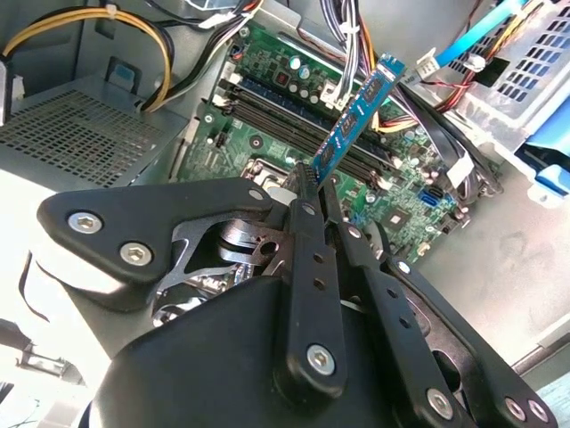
- What depth would a depth sensor at the camera report for the stick at (x=356, y=120)?
A) 0.15 m B) 0.04 m C) 0.08 m
- A
- Please report how much more distance separates the camera from the point at (x=370, y=213) than from the point at (x=523, y=75).
A) 0.10 m B) 0.16 m
- B
- What's the distance to the point at (x=324, y=74) from the camera position?
A) 0.27 m B) 0.56 m
- A
- quick q: the point at (x=375, y=45) farther from cam than the point at (x=368, y=374)?
A) Yes B) No
- A
- Looking at this photo, what's the depth of the point at (x=411, y=95)?
A) 0.22 m B) 0.35 m C) 0.57 m
- A
- depth from camera for the point at (x=512, y=30)
A) 0.30 m B) 0.19 m C) 0.47 m D) 0.74 m
- B
- Next, the distance between the point at (x=375, y=45) and the stick at (x=356, y=120).
A) 0.07 m B) 0.10 m C) 0.15 m D) 0.23 m
- C
- Estimate, in the real 3D scene, the distance from the point at (x=523, y=75) to the point at (x=370, y=213).
A) 0.17 m B) 0.09 m
- A
